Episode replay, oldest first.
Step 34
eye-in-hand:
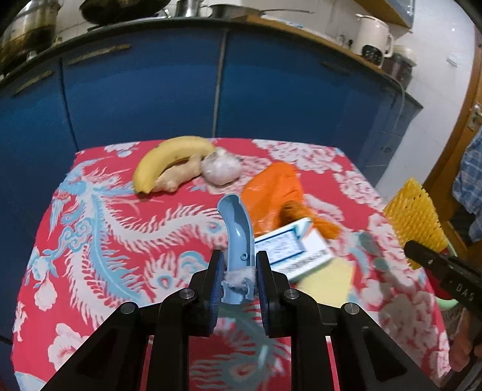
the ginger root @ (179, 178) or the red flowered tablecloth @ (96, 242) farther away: the ginger root
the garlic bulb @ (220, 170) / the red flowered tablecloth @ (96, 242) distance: 17.6 cm
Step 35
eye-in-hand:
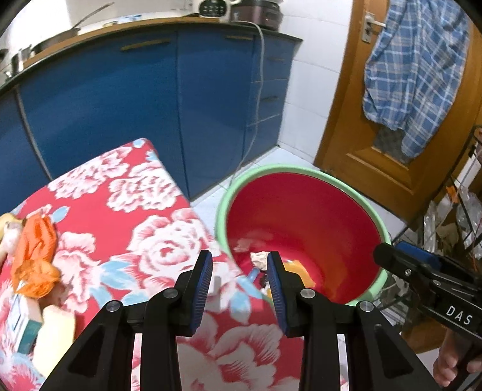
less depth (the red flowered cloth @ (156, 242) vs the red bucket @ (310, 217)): the red flowered cloth
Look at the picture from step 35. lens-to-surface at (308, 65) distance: 90.0 cm
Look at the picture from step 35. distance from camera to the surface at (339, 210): 32.1 cm
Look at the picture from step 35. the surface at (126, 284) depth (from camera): 15.2 cm
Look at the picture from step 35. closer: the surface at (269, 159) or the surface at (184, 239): the surface at (184, 239)
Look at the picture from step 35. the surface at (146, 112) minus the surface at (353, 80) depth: -22.7 cm
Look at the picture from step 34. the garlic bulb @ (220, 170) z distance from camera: 24.9 cm
